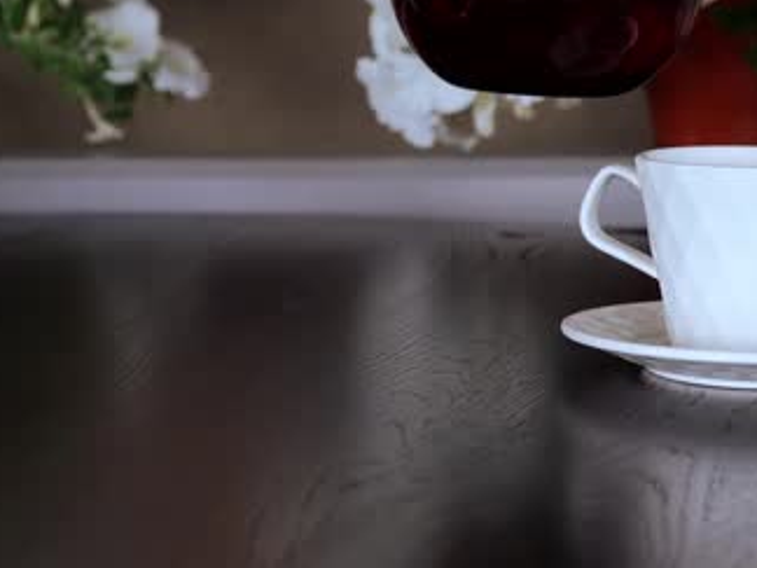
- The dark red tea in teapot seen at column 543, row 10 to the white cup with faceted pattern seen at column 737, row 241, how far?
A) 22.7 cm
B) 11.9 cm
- B)
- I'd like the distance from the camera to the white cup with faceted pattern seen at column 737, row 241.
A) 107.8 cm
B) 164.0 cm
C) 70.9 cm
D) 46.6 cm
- A)
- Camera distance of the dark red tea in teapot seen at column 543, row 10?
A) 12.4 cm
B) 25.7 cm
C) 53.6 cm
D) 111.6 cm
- D)
